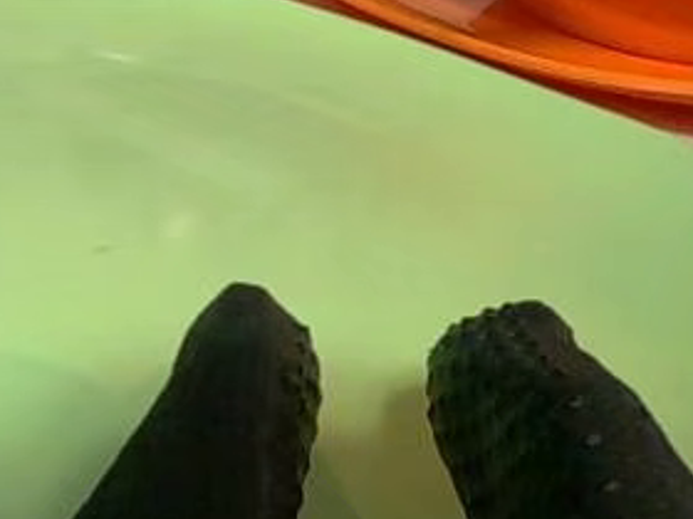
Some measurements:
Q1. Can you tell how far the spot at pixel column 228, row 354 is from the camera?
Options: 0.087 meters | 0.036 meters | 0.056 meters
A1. 0.087 meters

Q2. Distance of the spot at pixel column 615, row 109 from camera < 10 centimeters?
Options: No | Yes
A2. No

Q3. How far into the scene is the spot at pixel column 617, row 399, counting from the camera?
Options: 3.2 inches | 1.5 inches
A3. 3.2 inches

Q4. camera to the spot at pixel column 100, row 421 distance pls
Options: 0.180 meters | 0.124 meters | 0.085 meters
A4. 0.124 meters

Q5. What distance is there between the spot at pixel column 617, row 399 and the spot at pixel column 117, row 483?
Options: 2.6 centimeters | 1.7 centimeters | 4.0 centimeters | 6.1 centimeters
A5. 4.0 centimeters

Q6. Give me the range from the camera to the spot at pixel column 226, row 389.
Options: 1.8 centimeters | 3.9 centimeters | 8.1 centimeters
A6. 8.1 centimeters

